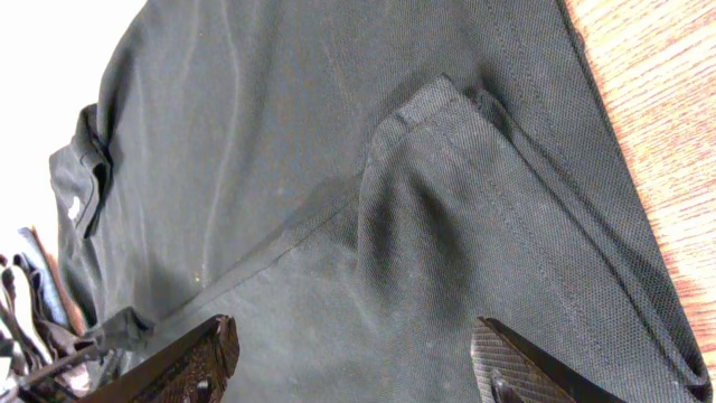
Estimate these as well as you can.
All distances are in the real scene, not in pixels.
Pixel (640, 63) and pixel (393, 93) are 0.089m apart.
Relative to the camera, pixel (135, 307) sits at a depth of 0.387m.
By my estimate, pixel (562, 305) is 0.138m from the camera.
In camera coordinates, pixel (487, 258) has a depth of 0.153m.
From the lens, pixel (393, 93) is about 0.165m away.
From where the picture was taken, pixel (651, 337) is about 0.123m away.
